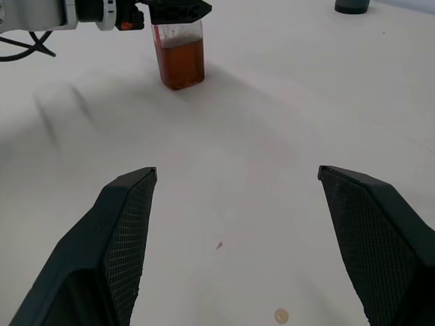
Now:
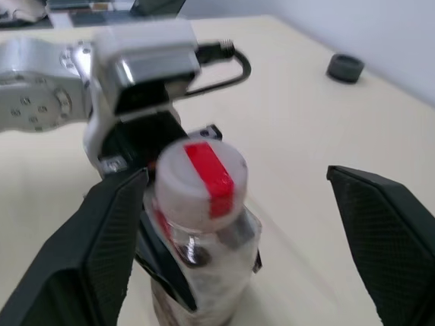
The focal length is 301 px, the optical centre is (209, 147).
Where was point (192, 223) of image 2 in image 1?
moved
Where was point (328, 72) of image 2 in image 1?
[337, 6]
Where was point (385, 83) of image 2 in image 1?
[395, 7]
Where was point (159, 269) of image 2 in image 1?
moved
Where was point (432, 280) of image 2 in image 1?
on the gripper
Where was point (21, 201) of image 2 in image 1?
[87, 141]
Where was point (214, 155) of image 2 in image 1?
moved
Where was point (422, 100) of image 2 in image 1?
out of view
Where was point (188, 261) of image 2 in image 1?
moved
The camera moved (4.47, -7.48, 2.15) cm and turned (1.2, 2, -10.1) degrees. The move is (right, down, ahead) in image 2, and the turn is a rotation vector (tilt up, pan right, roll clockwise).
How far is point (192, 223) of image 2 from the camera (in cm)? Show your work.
Same point in image 1: it moved, so can't triangulate
Depth by eye ≈ 12.5 cm
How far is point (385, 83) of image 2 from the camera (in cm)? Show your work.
Same point in image 1: (395, 7)
Lens distortion: small
Corrected for the turn = (395, 7) rotated by (-1.2, -2, 10.1) degrees = (400, 50)
Shift in y = 50 - 83 = -33 px
Pixels from centre = 50 - 147 = -97 px
Depth = (focal length · move down - pixels from centre · move ahead) / shift = (301 · (-7.48) - (-97) · 2.15) / (-33) = (-2251.48 - (-208.55)) / (-33) = -2042.93 / (-33) = 61.9 cm
